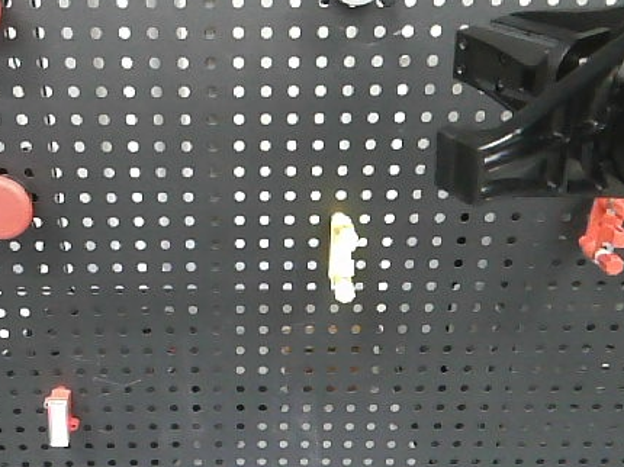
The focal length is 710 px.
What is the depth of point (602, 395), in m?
0.507
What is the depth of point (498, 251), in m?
0.463
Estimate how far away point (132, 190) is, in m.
0.437
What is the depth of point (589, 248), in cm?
43.7
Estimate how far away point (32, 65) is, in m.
0.407
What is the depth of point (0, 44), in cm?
40.4
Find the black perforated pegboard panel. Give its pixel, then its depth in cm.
(112, 279), 46.4 cm
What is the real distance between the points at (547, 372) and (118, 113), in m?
0.339
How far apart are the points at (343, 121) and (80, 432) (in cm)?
28.2
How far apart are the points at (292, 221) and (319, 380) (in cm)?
11.8
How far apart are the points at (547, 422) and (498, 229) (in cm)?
15.7
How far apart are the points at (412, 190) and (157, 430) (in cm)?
24.4
